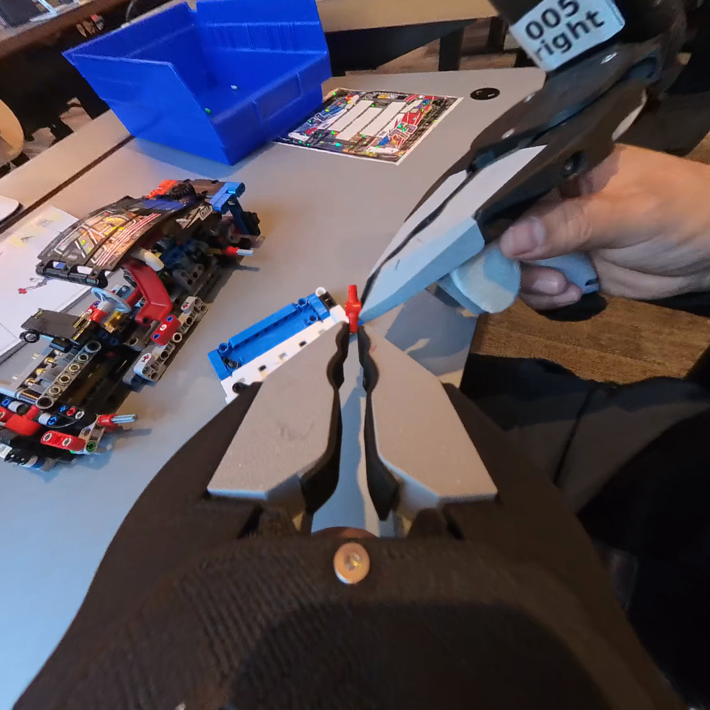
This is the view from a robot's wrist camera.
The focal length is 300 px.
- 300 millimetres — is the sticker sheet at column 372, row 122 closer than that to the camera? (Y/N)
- N.
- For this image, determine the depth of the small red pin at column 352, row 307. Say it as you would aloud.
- One hundred fifty millimetres.
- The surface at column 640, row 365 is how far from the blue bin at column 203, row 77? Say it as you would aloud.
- One thousand two hundred forty-five millimetres.
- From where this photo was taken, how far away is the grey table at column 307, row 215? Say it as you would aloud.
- Two hundred ninety-nine millimetres.
